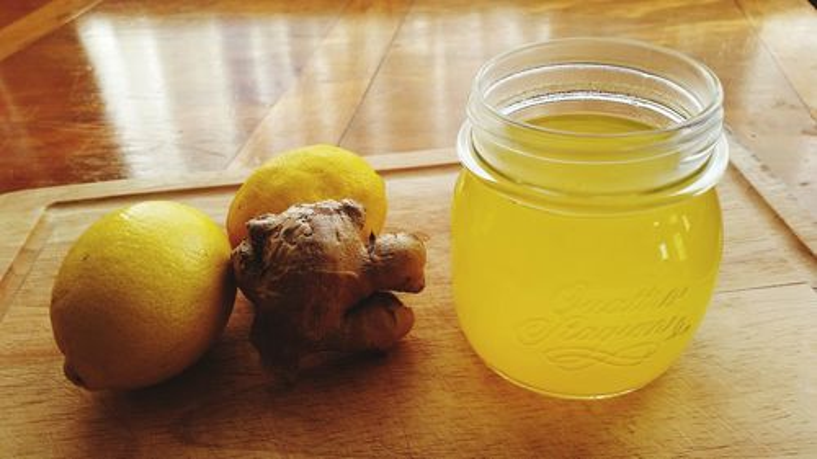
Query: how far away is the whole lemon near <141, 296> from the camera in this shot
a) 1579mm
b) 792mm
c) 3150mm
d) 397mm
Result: d
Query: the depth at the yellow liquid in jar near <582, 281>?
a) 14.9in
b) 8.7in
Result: a
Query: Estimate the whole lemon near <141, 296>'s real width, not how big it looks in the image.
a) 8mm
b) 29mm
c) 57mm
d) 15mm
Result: c
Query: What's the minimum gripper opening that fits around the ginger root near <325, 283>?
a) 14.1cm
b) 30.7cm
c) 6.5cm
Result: c
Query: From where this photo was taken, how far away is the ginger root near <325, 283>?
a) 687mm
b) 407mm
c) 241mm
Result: b
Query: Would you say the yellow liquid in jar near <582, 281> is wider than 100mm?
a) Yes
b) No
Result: b
